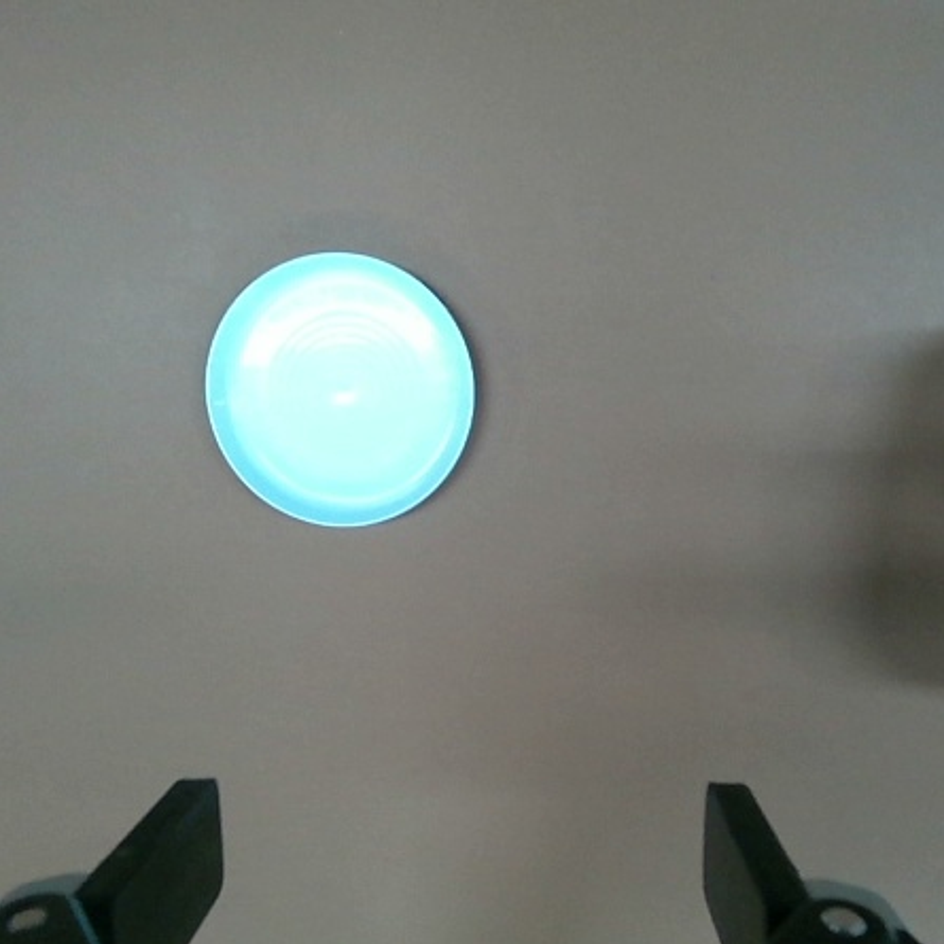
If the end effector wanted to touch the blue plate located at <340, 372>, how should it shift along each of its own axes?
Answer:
Left by 4.3 inches / up by 5.0 inches / forward by 16.4 inches
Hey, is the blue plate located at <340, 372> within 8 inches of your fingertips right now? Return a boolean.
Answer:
False
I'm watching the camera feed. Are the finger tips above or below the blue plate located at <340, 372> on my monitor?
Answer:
Below
